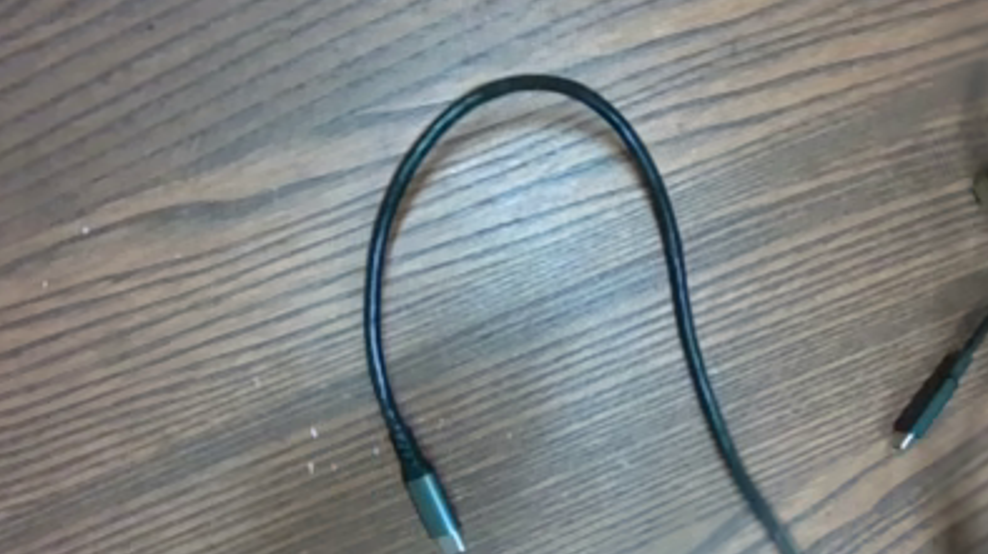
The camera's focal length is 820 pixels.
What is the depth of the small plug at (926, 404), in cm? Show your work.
Real size ≈ 4.0 cm
Edges: (896, 448), (963, 354)
Apparent size = √((963 − 896)² + (448 − 354)²) = 115 px
Depth = focal length × real size ÷ apparent size = 820 × 4.0 ÷ 115 = 28.5 cm
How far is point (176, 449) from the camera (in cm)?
24.7
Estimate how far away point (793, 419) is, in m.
0.28
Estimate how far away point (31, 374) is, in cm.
23.9
